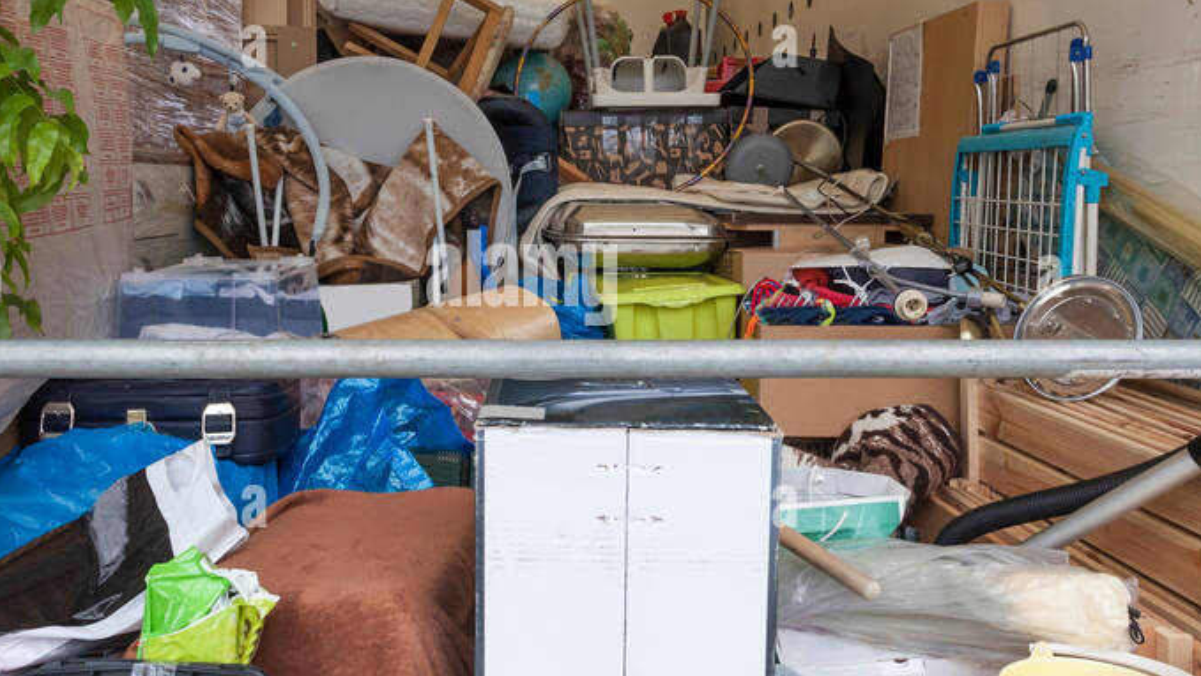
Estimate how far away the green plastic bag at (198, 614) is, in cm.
139.1
